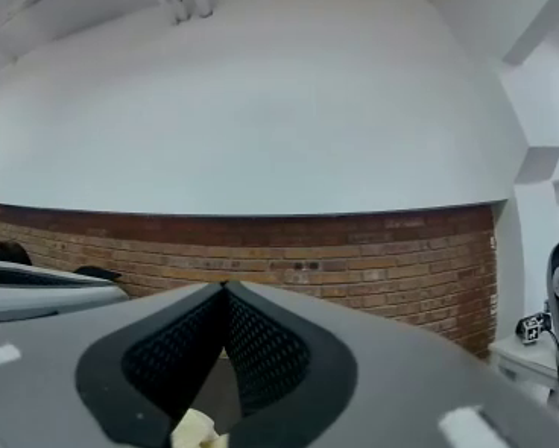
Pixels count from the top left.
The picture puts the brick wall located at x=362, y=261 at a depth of 1134 mm.
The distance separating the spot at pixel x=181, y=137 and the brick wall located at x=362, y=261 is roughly 1083 mm.
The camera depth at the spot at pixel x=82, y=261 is 1088 mm.
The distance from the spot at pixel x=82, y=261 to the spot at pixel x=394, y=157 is 1804 mm.
